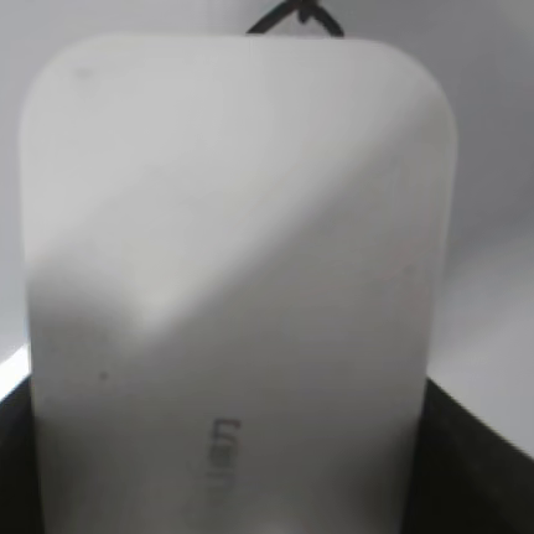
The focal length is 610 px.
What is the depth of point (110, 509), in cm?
9.5
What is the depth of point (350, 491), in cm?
9.5
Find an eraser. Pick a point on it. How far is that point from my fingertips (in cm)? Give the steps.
Where the fingertips would meet: pixel (219, 402), depth ~ 12.1 cm
Eraser: pixel (236, 299), depth ~ 8.6 cm
Ahead = object depth - fingertip depth = 8.6 - 12.1 = -3.5 cm
Right of the fingertips ~ 0.3 cm
Down from the fingertips ~ -2.2 cm
Distance = sqrt(ahead**2 + right**2 + down**2) = sqrt((-3.5)**2 + 0.3**2 + (-2.2)**2) = 4.1 cm
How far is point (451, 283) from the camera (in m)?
0.209
